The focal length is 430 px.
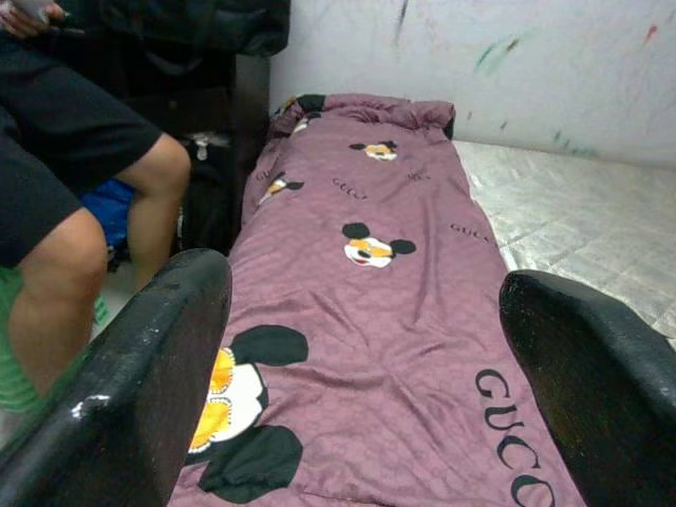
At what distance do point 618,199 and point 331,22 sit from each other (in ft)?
3.138

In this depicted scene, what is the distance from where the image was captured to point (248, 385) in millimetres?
490

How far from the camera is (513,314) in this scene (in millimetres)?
96

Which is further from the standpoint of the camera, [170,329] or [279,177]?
[279,177]

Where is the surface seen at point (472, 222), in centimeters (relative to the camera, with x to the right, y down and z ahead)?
(27.2, -6.1, 88.0)

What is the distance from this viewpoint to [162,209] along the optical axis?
0.957 m

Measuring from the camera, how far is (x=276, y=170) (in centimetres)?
105.2

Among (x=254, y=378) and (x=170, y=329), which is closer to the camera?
(x=170, y=329)

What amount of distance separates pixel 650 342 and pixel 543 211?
3.481 feet

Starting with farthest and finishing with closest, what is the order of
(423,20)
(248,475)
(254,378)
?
(423,20)
(254,378)
(248,475)

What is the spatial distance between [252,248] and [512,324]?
2.205 ft

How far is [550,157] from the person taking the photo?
1373 millimetres

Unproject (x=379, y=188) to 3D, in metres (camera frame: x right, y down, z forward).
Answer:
(0.090, -0.143, 0.968)

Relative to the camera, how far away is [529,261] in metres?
0.827

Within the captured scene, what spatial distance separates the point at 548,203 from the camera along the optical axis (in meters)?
1.070

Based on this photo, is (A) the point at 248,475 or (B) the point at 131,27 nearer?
(A) the point at 248,475

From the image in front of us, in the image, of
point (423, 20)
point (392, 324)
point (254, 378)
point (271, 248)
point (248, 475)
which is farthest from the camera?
point (423, 20)

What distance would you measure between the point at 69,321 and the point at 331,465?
0.490 m

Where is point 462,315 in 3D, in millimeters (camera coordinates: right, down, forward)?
(178, 92, 625)

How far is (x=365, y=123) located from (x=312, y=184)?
444 millimetres

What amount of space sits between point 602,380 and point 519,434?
469 millimetres

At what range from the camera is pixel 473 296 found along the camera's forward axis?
0.664 metres

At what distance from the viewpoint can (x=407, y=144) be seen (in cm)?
121.3
